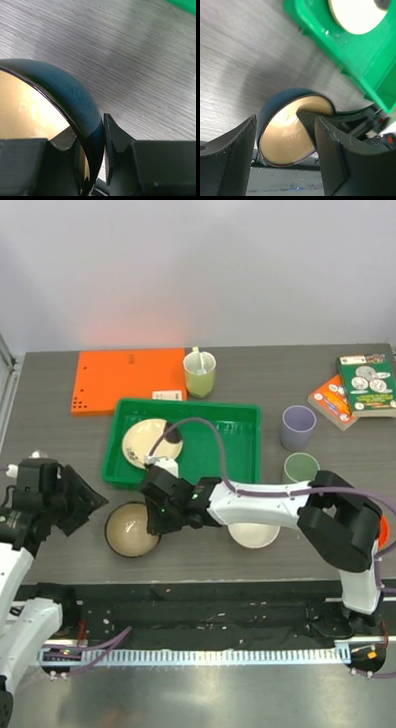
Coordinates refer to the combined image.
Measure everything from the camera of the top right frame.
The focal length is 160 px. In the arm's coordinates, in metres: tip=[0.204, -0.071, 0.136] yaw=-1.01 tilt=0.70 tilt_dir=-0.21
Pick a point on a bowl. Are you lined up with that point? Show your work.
Bowl: pixel (283, 139)
Where the gripper would land if lowered straight down: (247, 83)
Gap right in the picture ≈ 0.030 m
Gap up in the picture ≈ -0.078 m
Picture right, in the arm's axes = (cos(yaw), sin(yaw)) = (cos(-1.01), sin(-1.01)) = (0.532, -0.847)
Picture up, in the arm's axes = (-sin(yaw), cos(yaw)) = (0.847, 0.532)
Move = gap right * picture right + gap up * picture up = 0.030 * (0.532, -0.847) + (-0.078) * (0.847, 0.532) = (-0.050, -0.067) m
Target = tip + move = (0.204, -0.071) + (-0.050, -0.067) = (0.154, -0.138) m
Length of the move = sqrt((-0.050)^2 + (-0.067)^2) = 0.084 m
Lined up (within 0.02 m)? 0.084 >= 0.02, so no
